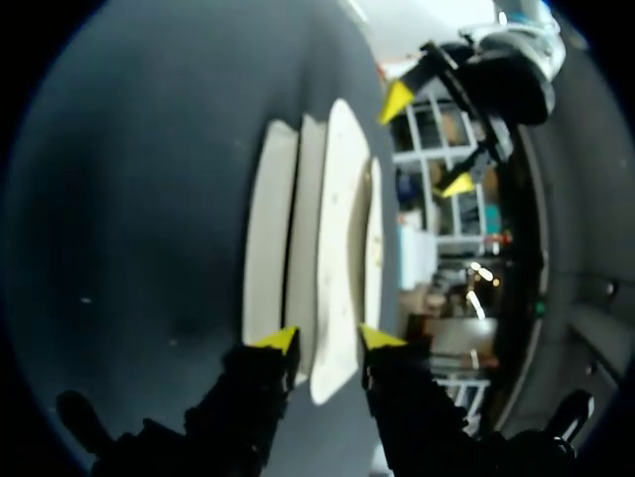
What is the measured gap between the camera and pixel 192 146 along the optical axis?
3.67 inches

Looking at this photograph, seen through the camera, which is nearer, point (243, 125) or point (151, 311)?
point (151, 311)

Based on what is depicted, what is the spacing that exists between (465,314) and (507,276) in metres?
1.076

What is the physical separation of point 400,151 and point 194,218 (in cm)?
377.5

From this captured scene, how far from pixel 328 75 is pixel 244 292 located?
0.992 feet

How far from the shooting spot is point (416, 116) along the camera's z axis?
300.5 centimetres

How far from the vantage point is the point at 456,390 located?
2147 millimetres

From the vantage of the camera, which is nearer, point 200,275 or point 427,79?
point 200,275

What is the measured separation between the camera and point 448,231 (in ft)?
8.643

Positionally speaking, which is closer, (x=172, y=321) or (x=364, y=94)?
(x=172, y=321)

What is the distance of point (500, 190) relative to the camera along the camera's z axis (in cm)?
246.6

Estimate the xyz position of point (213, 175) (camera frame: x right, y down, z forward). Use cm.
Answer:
(-6.8, -4.3, 10.8)

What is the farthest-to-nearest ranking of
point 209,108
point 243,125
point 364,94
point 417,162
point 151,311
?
point 417,162
point 364,94
point 243,125
point 209,108
point 151,311

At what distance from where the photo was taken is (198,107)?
91 mm

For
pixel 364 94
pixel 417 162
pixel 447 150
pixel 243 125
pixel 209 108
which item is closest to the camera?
pixel 209 108

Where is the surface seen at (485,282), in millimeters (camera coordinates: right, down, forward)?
(2857, 644, 2993)

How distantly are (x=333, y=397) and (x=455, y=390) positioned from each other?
3315 mm

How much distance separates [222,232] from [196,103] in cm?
8.5

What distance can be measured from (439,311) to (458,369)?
146.2cm

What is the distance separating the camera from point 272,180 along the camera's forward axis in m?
0.144

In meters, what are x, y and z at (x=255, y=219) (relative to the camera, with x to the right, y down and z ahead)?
(-0.048, -0.019, 0.135)

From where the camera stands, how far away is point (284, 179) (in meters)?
0.149

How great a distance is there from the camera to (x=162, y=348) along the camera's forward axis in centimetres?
7.5
